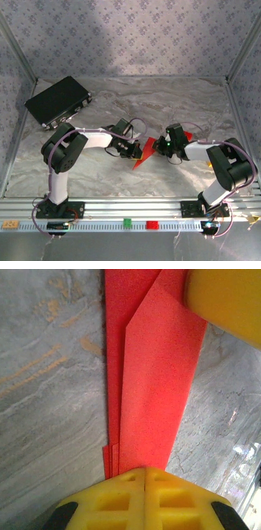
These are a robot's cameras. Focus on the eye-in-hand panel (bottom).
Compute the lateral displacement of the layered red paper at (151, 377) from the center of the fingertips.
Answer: Right: 0.3 cm
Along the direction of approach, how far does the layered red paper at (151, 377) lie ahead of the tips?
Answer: 0.7 cm
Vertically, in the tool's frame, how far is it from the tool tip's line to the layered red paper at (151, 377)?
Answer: Up: 4.5 cm
